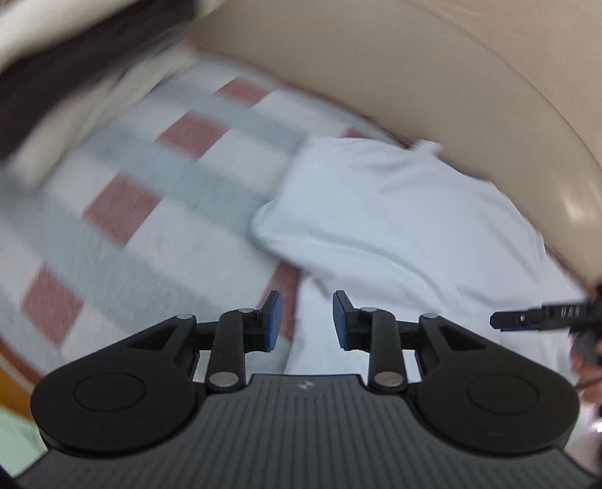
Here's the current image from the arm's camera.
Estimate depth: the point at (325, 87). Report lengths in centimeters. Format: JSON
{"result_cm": 41.1}
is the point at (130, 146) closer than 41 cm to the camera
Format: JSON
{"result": true}
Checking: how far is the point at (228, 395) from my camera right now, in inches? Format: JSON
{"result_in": 2.3}
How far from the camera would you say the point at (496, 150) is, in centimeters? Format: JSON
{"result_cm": 39.0}
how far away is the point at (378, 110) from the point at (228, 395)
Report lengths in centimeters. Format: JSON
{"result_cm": 46.6}
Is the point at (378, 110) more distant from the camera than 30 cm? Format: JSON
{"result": true}
